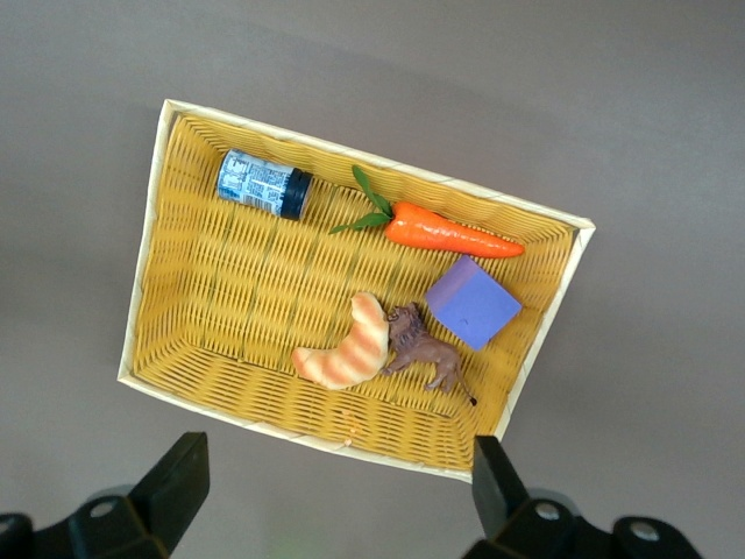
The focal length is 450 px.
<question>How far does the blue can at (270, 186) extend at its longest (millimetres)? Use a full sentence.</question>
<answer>Tip to tip, the blue can at (270, 186) measures about 80 millimetres.</answer>
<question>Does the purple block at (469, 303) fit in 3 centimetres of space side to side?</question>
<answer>No.</answer>
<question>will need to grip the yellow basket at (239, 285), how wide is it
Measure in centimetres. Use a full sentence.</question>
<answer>The yellow basket at (239, 285) is approximately 38.0 centimetres in width.</answer>
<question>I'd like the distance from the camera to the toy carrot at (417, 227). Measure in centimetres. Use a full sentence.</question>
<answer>The range from the camera to the toy carrot at (417, 227) is 42.9 centimetres.</answer>
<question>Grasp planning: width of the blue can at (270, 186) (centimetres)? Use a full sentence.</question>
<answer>The blue can at (270, 186) is approximately 4.3 centimetres in width.</answer>
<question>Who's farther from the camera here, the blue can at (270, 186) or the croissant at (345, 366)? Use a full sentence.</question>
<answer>Checking the blue can at (270, 186) against the croissant at (345, 366), the farther from the camera turns out to be the croissant.</answer>
